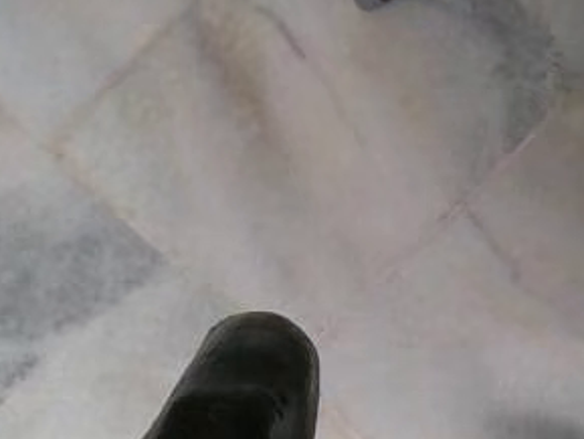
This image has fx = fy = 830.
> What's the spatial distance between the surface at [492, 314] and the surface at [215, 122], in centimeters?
26.7 cm
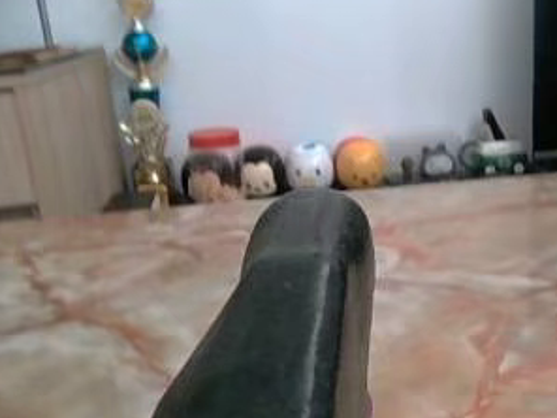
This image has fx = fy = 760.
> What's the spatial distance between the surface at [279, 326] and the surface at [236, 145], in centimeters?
130.9 cm
